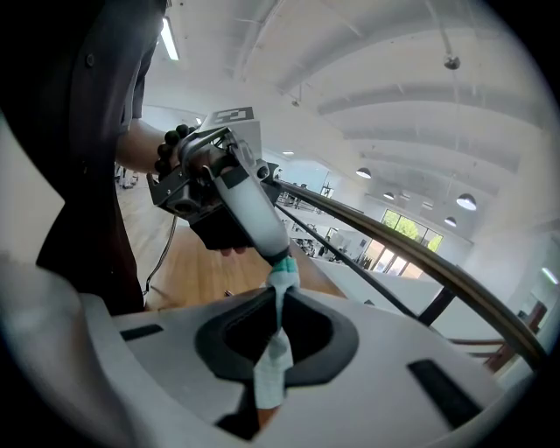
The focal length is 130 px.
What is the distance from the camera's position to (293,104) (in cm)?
251.8

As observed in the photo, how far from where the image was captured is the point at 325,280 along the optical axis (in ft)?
1.628

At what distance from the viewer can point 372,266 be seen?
6.383 meters

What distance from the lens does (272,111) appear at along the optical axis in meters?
3.464

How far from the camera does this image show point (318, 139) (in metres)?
4.397

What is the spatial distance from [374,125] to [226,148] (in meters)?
5.058

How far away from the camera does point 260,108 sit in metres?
3.334

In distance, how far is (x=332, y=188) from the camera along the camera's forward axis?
5767 mm

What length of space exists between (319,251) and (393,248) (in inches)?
257.87

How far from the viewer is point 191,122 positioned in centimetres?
324.1

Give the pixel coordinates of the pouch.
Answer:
[273,360]

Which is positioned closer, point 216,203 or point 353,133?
point 216,203

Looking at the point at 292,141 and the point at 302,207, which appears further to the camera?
the point at 302,207

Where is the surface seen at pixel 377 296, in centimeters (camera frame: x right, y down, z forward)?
(148.5, 114.3, 155.1)

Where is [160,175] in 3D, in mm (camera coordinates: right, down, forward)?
(-166, -63, 141)

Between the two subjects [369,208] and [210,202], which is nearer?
[210,202]

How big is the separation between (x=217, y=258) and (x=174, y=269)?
0.477ft

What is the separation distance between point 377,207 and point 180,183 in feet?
26.773
